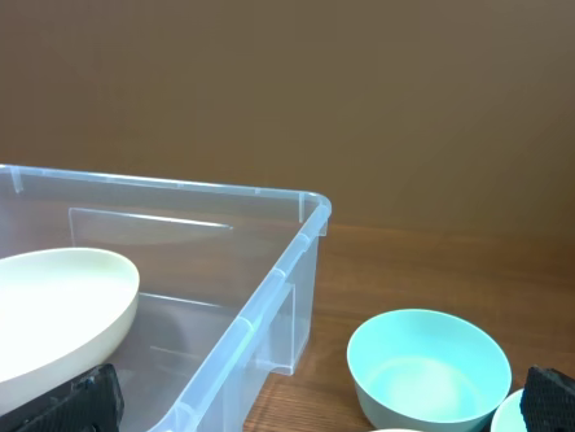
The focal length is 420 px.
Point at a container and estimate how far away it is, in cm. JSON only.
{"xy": [216, 240], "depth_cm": 40.8}
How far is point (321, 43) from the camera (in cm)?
53.9
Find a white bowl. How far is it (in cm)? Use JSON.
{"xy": [27, 317], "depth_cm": 38.3}
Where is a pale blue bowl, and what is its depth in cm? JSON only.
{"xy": [428, 362], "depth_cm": 36.3}
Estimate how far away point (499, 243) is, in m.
0.59
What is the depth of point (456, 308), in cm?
45.1
